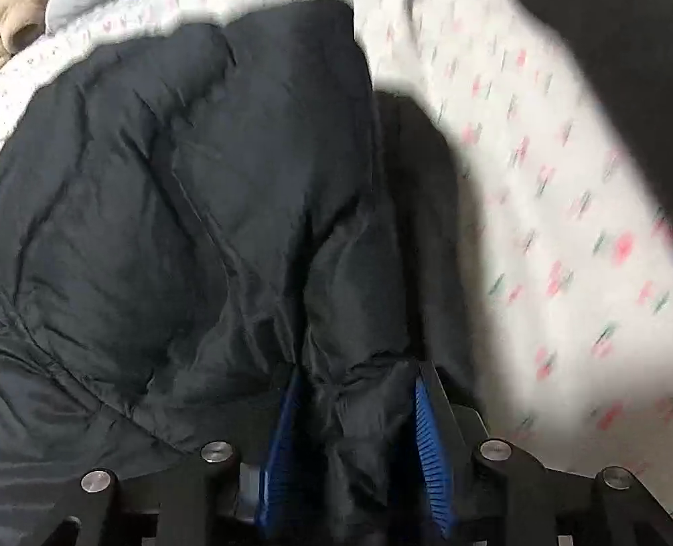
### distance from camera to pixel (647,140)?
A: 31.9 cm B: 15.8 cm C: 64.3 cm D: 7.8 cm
B: 15.8 cm

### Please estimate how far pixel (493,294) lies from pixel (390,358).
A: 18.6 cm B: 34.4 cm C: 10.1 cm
C: 10.1 cm

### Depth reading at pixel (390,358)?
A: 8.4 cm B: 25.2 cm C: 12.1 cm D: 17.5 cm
C: 12.1 cm

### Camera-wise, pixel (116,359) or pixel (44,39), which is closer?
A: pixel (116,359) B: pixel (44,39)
A: pixel (116,359)

